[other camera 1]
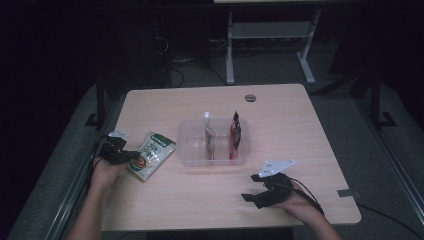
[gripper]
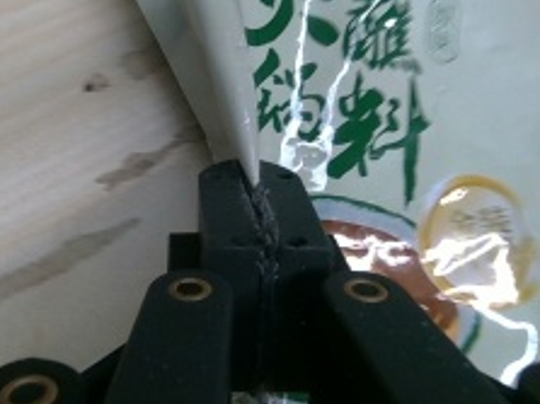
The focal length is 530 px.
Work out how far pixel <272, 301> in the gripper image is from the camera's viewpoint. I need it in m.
0.080 metres
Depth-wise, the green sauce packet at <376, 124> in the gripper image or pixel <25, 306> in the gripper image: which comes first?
pixel <25, 306> in the gripper image
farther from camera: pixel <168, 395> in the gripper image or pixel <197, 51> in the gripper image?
pixel <197, 51> in the gripper image
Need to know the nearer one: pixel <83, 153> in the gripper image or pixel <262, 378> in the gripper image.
pixel <262, 378> in the gripper image
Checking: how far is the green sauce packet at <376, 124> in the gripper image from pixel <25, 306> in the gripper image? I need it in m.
0.094 metres
